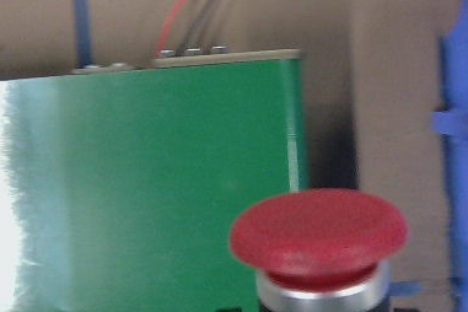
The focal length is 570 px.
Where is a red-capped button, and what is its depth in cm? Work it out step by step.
Pixel: (317, 240)
Edge pixels: (230, 239), (404, 239)
Size in the image = 404 - 230 = 174 px
Real size ≈ 4.0 cm
Depth = focal length × real size / size in the image = 570 × 4.0 / 174 = 13.1 cm
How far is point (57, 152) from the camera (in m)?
0.316
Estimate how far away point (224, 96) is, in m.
0.313
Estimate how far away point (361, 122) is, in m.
0.383
